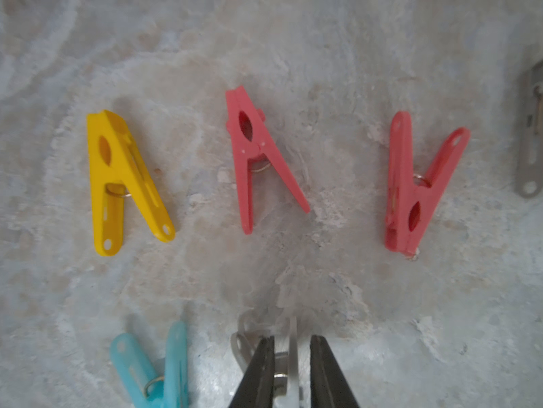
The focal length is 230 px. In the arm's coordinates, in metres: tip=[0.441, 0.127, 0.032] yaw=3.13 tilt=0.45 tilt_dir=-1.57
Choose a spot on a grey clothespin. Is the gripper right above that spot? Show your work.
Grey clothespin: pixel (292, 352)
Going straight down, the gripper lands at: (293, 331)
Error right in the picture ≈ 0.000 m
Error up in the picture ≈ -0.007 m
Picture right, in the arm's axes = (cos(yaw), sin(yaw)) = (cos(3.13), sin(3.13)) = (-1.000, 0.012)
Picture up, in the arm's axes = (-sin(yaw), cos(yaw)) = (-0.012, -1.000)
Move = error right · picture right + error up · picture up = 0.000 · (-1.000, 0.012) + (-0.007) · (-0.012, -1.000) = (0.000, 0.007) m
Target = tip + move = (0.441, 0.127) + (0.000, 0.007) = (0.441, 0.134) m
Length of the move = √(0.000² + 0.007²) = 0.007 m
Lined up (within 0.02 m)? 0.007 < 0.02, so yes
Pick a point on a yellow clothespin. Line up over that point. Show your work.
Yellow clothespin: pixel (124, 184)
Going straight down, the gripper lands at: (293, 331)
Error right in the picture ≈ -0.074 m
Error up in the picture ≈ 0.063 m
Picture right, in the arm's axes = (cos(yaw), sin(yaw)) = (cos(3.13), sin(3.13)) = (-1.000, 0.012)
Picture up, in the arm's axes = (-sin(yaw), cos(yaw)) = (-0.012, -1.000)
Move = error right · picture right + error up · picture up = -0.074 · (-1.000, 0.012) + 0.063 · (-0.012, -1.000) = (0.073, -0.064) m
Target = tip + move = (0.441, 0.127) + (0.073, -0.064) = (0.514, 0.063) m
Length of the move = √(0.073² + (-0.064)²) = 0.097 m
Lined up before the move (within 0.02 m)? 0.097 ≥ 0.02, so no
